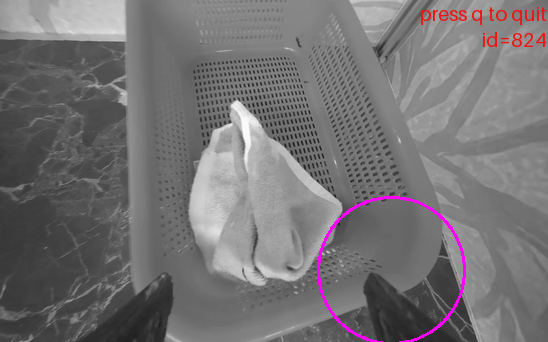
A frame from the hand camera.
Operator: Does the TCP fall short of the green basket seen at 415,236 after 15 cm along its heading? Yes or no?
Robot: No.
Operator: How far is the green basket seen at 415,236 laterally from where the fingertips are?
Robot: 13.8 cm to the right.
